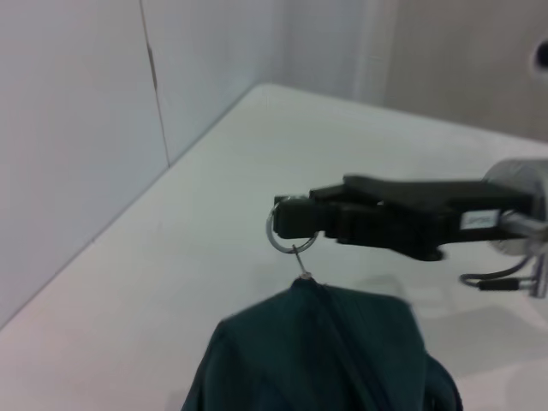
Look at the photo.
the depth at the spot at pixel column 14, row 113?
~0.390 meters
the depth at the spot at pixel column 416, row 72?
~1.241 meters
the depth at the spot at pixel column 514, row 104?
~1.164 meters
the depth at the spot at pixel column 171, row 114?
~0.579 meters
